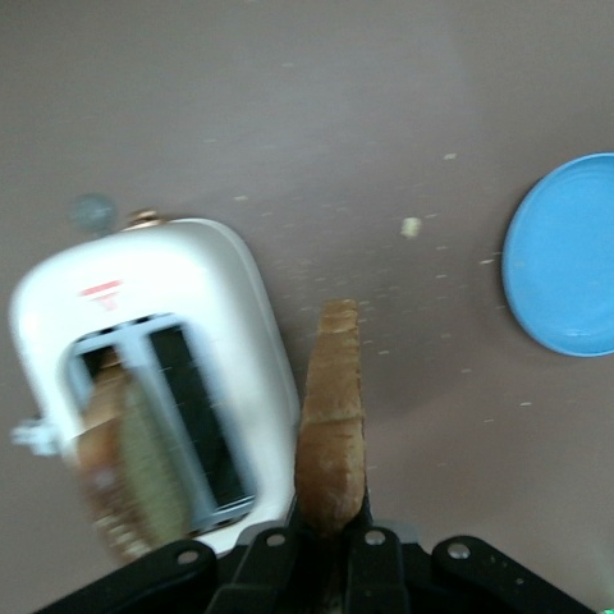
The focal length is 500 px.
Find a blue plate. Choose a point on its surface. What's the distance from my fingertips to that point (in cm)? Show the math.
Where the fingertips would meet: at (333, 499), depth ≈ 16.4 cm
Blue plate: at (598, 252), depth ≈ 49.9 cm
Ahead = object depth - fingertip depth = 49.9 - 16.4 = 33.5 cm
Right of the fingertips ≈ 24.6 cm
Down from the fingertips ≈ -12.3 cm
Straight-line distance = √(ahead² + right² + down²) = √(33.5² + 24.6² + (-12.3)²) = 43.3 cm
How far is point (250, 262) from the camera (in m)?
0.444
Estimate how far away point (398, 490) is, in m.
0.524
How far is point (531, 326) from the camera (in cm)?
48.8
